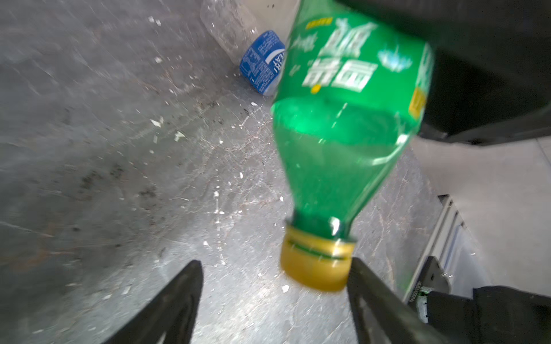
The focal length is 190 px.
Considering only the image's vertical axis, the way the blue label lies from the yellow cap near (316, 259) is up.
The sideways direction that takes the gripper away from the yellow cap near (316, 259) is left.
the yellow cap near (316, 259) is the destination; in depth from the camera, the blue label goes closer
To line up with the blue label, the gripper should sidestep left.
